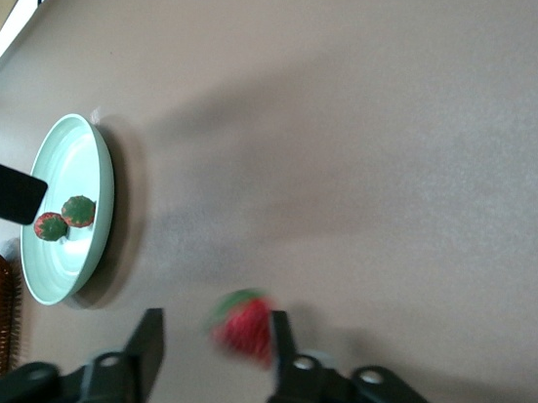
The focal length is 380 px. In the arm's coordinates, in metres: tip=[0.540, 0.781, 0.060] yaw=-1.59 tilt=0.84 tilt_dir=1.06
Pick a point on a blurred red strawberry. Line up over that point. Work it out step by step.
Blurred red strawberry: at (245, 327)
Going straight down, the gripper lands at: (239, 328)
Error right in the picture: about 0.002 m
Error up in the picture: about 0.000 m
Picture right, in the arm's axes = (cos(yaw), sin(yaw)) = (cos(-1.59), sin(-1.59)) = (-0.019, -1.000)
Picture up, in the arm's axes = (-sin(yaw), cos(yaw)) = (1.000, -0.019)
Move = error right * picture right + error up * picture up = 0.002 * (-0.019, -1.000) + 0.000 * (1.000, -0.019) = (0.000, -0.002) m
New position = tip + move = (0.540, 0.781) + (0.000, -0.002) = (0.540, 0.779) m
Length of the move = sqrt(0.000^2 + (-0.002)^2) = 0.002 m
Lined up before moving (within 0.02 m)? 0.002 < 0.02, so yes
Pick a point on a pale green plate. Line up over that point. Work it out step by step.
Pale green plate: at (64, 157)
Going straight down, the gripper lands at: (239, 328)
Error right in the picture: about -0.310 m
Error up in the picture: about 0.167 m
Picture right, in the arm's axes = (cos(yaw), sin(yaw)) = (cos(-1.59), sin(-1.59)) = (-0.019, -1.000)
Picture up, in the arm's axes = (-sin(yaw), cos(yaw)) = (1.000, -0.019)
Move = error right * picture right + error up * picture up = -0.310 * (-0.019, -1.000) + 0.167 * (1.000, -0.019) = (0.173, 0.307) m
New position = tip + move = (0.540, 0.781) + (0.173, 0.307) = (0.713, 1.088) m
Length of the move = sqrt(0.173^2 + 0.307^2) = 0.352 m
Lined up before moving (within 0.02 m)? 0.352 >= 0.02, so no
